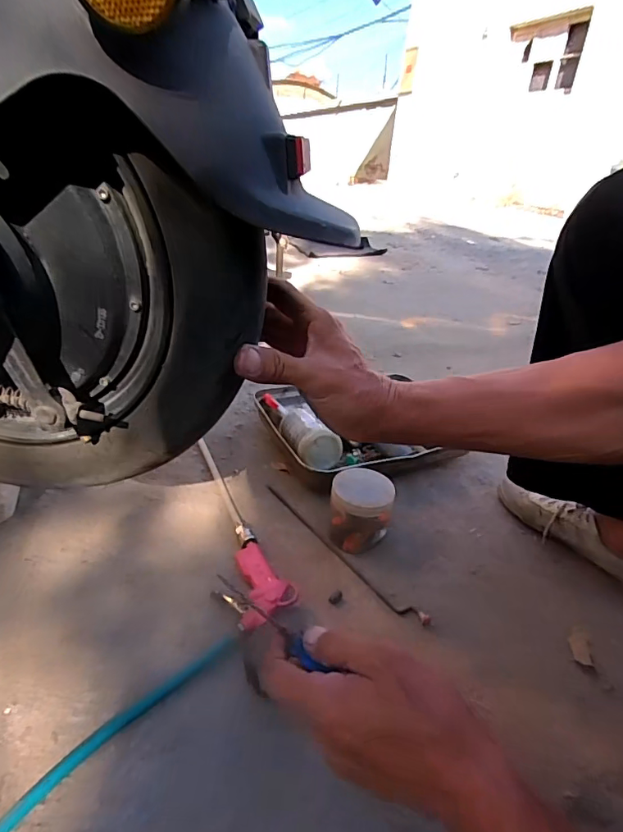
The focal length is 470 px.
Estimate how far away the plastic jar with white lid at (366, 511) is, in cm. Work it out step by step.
Edges: (360, 467), (360, 553)
Actual size: about 11.8 cm
Apparent size = 553 - 467 = 86 px
Distance from the camera = focal length * actual size / apparent size = 470 * 11.8 / 86 = 64.5 cm
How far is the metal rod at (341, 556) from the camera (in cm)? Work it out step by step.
Edges: (269, 492), (431, 625)
Actual size: about 28.6 cm
Apparent size = sqrt((431 - 269)^2 + (625 - 492)^2) = 210 px
Distance from the camera = focal length * actual size / apparent size = 470 * 28.6 / 210 = 64.0 cm
